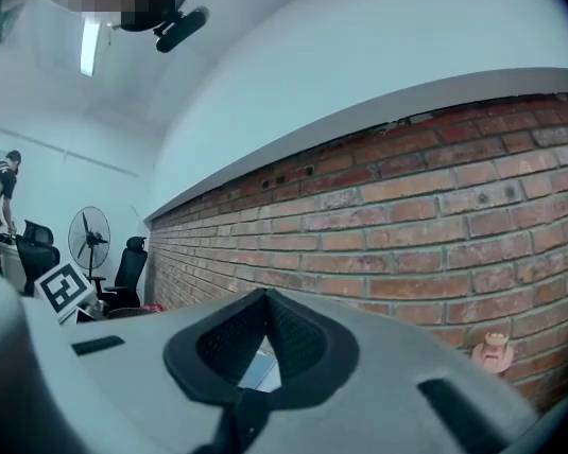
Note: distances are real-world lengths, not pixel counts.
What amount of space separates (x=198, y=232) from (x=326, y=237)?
793 mm

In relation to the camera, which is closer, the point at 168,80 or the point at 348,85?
the point at 348,85

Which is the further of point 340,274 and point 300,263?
point 300,263

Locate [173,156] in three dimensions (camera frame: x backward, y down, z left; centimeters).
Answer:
(-120.9, -66.0, 103.5)

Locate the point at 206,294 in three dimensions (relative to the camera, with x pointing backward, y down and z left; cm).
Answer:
(-74.6, 35.8, 39.2)

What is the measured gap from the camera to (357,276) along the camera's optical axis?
1.257 feet

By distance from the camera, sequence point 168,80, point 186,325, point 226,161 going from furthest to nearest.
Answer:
point 168,80 > point 226,161 > point 186,325

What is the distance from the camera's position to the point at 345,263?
1.334 feet

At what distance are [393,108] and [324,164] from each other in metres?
0.250

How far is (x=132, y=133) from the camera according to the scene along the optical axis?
5.572 ft

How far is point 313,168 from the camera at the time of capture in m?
0.502

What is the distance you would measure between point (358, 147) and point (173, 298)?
4.676 feet

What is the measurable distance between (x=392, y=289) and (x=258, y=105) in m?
0.723

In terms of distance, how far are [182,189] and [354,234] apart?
95.6 cm

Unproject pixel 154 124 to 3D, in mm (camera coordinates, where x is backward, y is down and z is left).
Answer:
(-1949, -1797, 2263)

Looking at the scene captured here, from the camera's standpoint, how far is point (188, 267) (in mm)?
916

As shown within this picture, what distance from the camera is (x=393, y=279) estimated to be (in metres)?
0.334

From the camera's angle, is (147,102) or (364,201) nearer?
(364,201)

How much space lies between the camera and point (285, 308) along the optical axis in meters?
0.091

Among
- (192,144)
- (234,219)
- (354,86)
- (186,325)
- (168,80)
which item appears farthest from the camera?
(168,80)

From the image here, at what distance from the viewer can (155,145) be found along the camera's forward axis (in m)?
2.058

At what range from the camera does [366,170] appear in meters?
0.403

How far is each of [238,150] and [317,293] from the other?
54.8 centimetres
